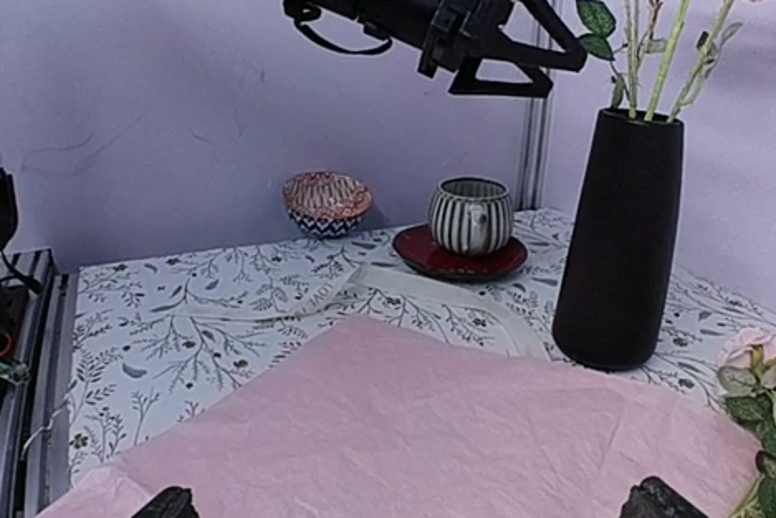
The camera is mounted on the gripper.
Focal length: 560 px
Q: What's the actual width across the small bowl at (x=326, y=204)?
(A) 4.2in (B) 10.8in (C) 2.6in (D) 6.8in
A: A
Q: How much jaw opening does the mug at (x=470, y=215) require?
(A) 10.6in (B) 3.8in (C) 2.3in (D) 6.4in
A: B
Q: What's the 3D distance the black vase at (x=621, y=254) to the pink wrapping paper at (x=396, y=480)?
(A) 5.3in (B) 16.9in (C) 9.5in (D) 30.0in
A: C
